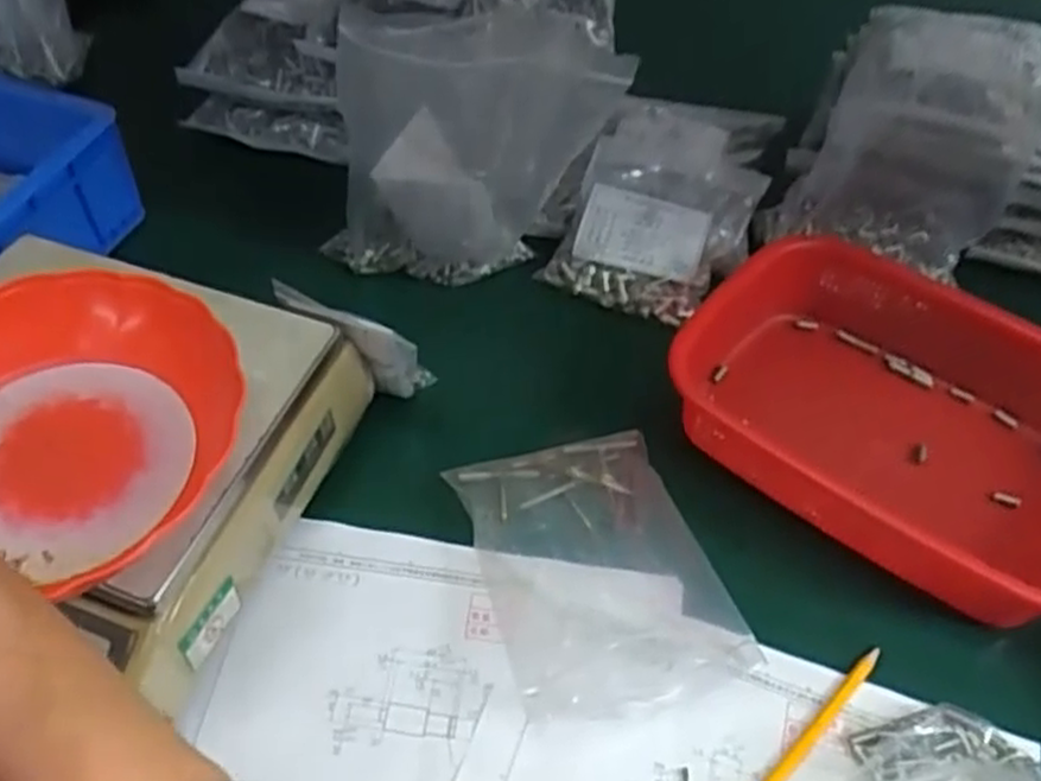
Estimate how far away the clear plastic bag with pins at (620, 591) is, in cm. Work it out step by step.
Opposite edges: (560, 445), (654, 711)
Physical size: about 18.3 cm
Size in pixels = sqrt((654 - 560)^2 + (711 - 445)^2) = 282 px
Focal length: about 860 px
Distance = focal length * physical size / size in pixels = 860 * 18.3 / 282 = 55.8 cm
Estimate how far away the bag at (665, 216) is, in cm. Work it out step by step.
Opposite edges: (696, 117), (607, 308)
Physical size: about 18.8 cm
Size in pixels = sqrt((696 - 607)^2 + (308 - 117)^2) = 211 px
Distance = focal length * physical size / size in pixels = 860 * 18.8 / 211 = 76.6 cm
